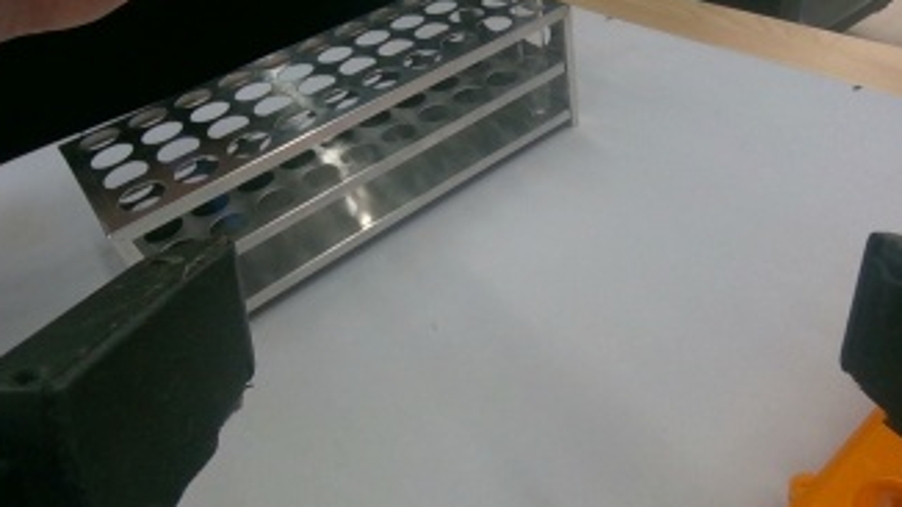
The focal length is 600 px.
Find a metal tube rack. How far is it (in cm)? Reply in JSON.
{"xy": [286, 159], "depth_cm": 25.8}
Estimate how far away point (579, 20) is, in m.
0.482
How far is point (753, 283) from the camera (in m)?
0.255
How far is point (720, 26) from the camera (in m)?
0.484
